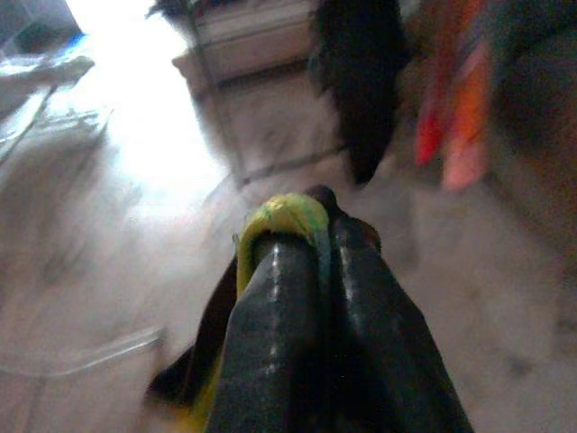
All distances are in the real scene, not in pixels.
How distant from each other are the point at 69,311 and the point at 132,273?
0.573ft

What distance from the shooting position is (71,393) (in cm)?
80.8

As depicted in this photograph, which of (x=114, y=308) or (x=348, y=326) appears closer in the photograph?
(x=348, y=326)

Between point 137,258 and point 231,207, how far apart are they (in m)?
0.312

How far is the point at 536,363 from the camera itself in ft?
2.541

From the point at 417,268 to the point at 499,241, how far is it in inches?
8.99

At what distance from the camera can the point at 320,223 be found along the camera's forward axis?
78 mm

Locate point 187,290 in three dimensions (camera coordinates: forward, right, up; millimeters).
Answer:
(943, -264, -191)

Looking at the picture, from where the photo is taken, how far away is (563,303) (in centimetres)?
82.5

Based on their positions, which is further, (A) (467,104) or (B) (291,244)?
(A) (467,104)

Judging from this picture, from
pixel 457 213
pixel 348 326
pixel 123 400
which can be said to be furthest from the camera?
pixel 457 213

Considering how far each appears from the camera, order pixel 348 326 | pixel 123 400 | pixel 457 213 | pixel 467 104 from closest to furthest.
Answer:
pixel 348 326 → pixel 467 104 → pixel 123 400 → pixel 457 213

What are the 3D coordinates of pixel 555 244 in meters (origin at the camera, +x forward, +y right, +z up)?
(0.816, 0.600, -0.064)

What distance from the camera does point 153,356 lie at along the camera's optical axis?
2.726 feet

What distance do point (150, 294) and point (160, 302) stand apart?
4.6cm

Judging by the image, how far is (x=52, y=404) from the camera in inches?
31.48

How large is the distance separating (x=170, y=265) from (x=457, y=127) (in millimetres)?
784

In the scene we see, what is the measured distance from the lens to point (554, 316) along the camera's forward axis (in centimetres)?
81.5

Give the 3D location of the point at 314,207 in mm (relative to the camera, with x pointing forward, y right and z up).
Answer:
(79, 5, 2)

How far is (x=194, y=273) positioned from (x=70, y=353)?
0.335 metres

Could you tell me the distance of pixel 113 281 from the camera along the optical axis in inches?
39.14

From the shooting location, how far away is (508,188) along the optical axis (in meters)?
0.888
